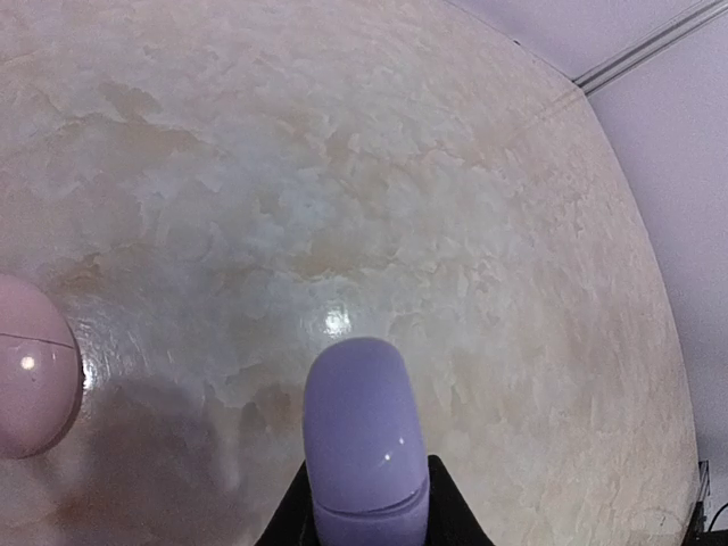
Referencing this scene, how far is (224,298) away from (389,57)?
198 mm

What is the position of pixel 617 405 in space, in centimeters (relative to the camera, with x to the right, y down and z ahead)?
(21.3, 11.1, 28.1)

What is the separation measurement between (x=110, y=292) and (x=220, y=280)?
0.126 ft

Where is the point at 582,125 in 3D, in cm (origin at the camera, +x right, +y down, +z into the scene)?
(30.3, -20.7, 47.8)

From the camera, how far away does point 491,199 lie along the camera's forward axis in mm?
251

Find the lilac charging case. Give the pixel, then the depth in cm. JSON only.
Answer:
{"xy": [362, 445], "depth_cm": 6.4}

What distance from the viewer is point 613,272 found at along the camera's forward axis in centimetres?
35.7

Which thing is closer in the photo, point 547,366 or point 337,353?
point 337,353

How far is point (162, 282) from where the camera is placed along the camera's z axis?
0.397 ft

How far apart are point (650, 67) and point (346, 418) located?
789 mm

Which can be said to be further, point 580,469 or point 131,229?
point 580,469

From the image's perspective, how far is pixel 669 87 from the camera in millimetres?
504

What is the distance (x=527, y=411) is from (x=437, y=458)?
14.6 centimetres

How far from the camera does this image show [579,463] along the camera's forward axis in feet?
0.735

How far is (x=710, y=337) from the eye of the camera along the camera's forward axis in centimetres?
49.9

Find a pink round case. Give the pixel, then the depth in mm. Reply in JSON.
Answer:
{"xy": [33, 381], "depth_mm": 75}

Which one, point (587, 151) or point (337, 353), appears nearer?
point (337, 353)

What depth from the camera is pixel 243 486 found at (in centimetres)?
11.4

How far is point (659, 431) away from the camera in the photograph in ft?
1.111
